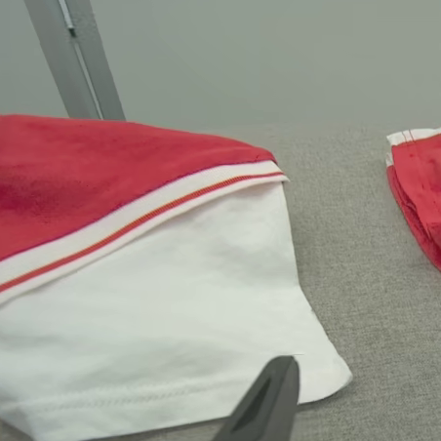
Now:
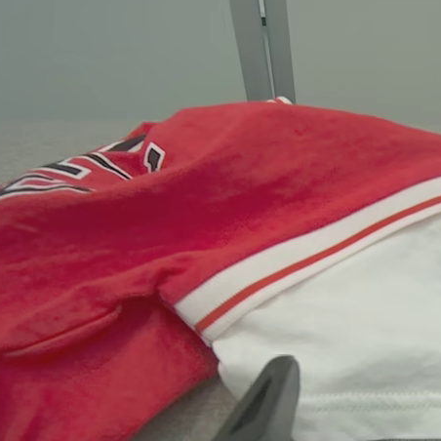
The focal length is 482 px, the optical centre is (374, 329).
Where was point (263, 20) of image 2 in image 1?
[72, 31]
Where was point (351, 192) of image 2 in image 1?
[110, 200]
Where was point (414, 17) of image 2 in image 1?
[233, 19]
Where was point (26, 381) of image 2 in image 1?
out of view
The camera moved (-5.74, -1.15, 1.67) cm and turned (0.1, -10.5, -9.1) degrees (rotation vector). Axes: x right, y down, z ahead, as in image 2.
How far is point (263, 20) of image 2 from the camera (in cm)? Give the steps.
Match in image 1: (72, 31)
Lens distortion: too large to triangulate
Estimated depth ≈ 65.8 cm
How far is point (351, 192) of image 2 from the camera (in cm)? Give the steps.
Match in image 1: (110, 200)
Lens distortion: small
Corrected for the turn = (110, 200) rotated by (-0.1, 10.5, 9.1) degrees = (236, 180)
Disparity in x = 236 − 351 = -115 px
Pixels from centre = 236 − 374 = -138 px
Depth = (focal length × move right − pixels from centre × move ahead) ÷ disparity = (482 × (-5.74) − (-138) × 1.67) ÷ (-115) = (-2766.68 − (-230.46)) ÷ (-115) = -2536.22 ÷ (-115) = 22.1 cm
